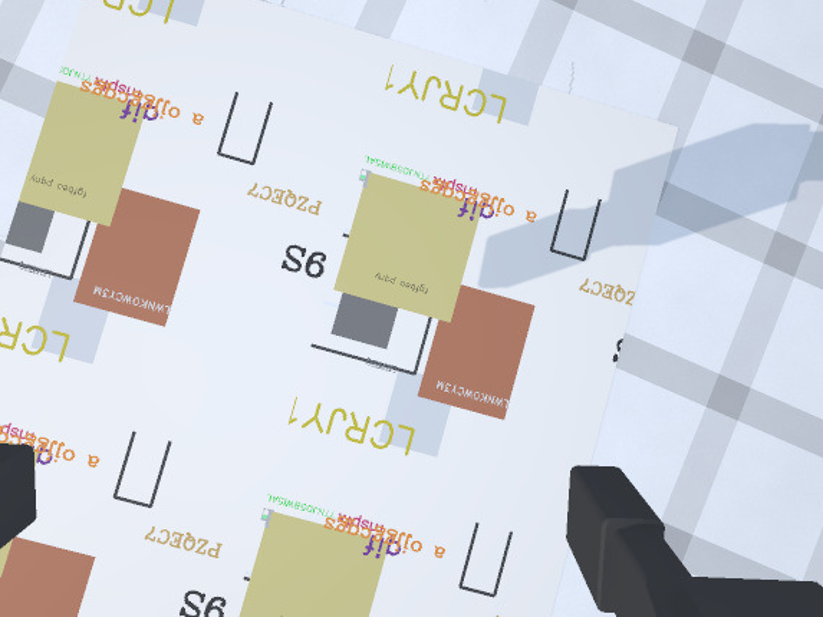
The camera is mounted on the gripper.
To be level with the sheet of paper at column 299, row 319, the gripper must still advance 8.9 cm.
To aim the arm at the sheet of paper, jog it 1.7 cm left and 1.8 cm up.
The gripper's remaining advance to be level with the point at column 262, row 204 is 9.3 cm.
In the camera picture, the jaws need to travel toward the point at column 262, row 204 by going up.
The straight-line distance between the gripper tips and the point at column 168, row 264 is 11.3 cm.
